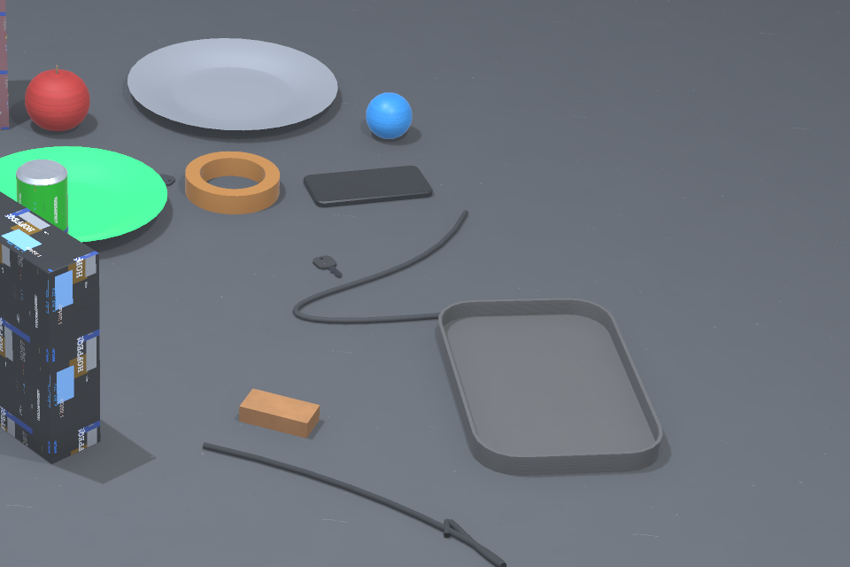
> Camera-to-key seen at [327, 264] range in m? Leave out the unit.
2.44
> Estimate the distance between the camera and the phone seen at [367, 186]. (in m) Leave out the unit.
2.59
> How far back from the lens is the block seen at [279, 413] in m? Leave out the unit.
2.16
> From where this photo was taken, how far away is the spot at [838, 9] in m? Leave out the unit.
3.16
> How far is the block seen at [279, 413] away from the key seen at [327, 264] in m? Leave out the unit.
0.32
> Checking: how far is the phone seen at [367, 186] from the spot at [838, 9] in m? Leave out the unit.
0.91
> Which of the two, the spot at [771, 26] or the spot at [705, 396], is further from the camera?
spot at [771, 26]
